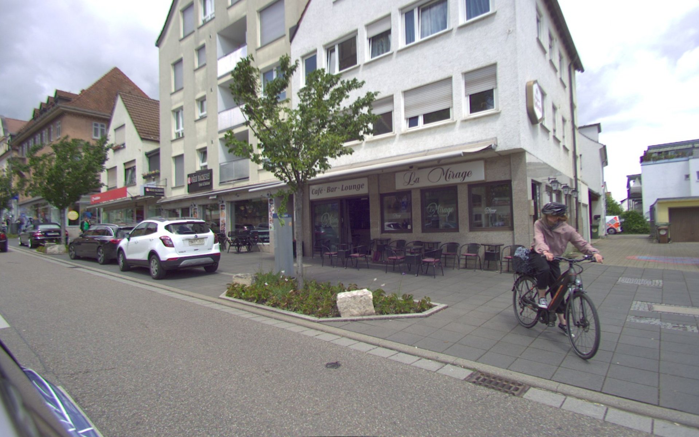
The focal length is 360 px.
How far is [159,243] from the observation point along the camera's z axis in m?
9.64

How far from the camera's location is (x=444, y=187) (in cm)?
1127

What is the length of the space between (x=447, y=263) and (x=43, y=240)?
2160 centimetres

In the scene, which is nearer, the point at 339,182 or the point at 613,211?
the point at 339,182

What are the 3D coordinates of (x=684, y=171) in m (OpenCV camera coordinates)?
(36.40, -4.76, 38.76)

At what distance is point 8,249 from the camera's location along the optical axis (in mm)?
17776

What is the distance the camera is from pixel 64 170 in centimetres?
1786

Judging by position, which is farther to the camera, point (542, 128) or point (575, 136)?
point (575, 136)

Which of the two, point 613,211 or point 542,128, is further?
point 613,211

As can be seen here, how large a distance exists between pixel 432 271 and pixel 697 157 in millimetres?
44412

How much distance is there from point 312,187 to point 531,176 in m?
8.07

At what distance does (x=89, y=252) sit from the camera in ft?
45.4

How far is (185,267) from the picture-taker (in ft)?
33.0

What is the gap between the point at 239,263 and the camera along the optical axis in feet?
40.7

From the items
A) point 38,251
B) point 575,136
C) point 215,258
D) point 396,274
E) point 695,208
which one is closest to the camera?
point 396,274

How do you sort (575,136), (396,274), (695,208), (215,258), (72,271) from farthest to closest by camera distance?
(695,208) → (575,136) → (72,271) → (215,258) → (396,274)

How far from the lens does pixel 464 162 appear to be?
10.7 meters

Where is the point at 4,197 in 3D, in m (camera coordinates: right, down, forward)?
(-27.17, -1.50, 29.03)

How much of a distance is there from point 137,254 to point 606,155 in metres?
34.1

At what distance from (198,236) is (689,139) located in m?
51.7

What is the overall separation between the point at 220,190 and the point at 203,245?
8696mm

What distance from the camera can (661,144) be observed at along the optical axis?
135 ft

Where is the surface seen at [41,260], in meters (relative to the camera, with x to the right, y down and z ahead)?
(-11.65, 1.61, 13.99)
